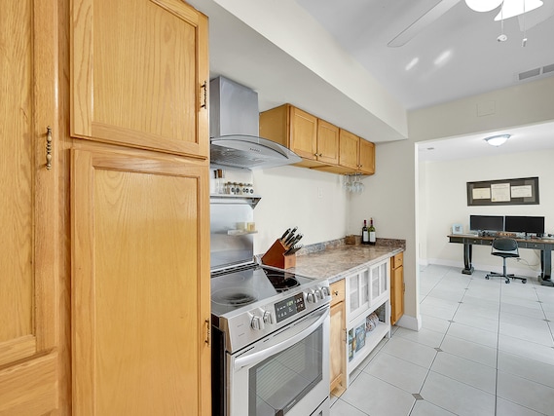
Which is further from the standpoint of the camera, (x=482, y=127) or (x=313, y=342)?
(x=482, y=127)

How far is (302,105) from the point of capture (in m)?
2.07

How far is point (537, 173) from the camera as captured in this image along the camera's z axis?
5.21 metres

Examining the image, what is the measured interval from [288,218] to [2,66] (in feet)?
7.14

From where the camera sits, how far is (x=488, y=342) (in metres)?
2.78

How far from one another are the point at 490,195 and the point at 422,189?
1.20 m

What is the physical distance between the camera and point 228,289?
1532 millimetres

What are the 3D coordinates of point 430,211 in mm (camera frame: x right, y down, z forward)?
(3509, 88, 6322)

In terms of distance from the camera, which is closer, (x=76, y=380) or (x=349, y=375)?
(x=76, y=380)

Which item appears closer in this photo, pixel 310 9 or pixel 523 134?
pixel 310 9

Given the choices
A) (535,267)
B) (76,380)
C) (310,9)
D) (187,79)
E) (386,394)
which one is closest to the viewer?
(76,380)

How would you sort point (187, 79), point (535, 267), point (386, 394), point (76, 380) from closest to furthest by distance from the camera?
point (76, 380) → point (187, 79) → point (386, 394) → point (535, 267)

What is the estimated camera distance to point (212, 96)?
1628 millimetres

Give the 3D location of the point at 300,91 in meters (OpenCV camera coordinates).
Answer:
(0.15, -0.79, 1.81)

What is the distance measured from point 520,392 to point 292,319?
1946 millimetres

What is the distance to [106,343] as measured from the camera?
31.1 inches

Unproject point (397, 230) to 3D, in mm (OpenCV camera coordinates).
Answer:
(1393, 260, 3180)

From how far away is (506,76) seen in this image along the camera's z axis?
2.36m

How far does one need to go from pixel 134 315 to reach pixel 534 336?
388 cm

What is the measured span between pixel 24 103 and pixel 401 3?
1768 mm

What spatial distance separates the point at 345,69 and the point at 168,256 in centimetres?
171

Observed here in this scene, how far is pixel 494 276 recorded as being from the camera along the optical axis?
5.23 meters

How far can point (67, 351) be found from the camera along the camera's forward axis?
2.39ft
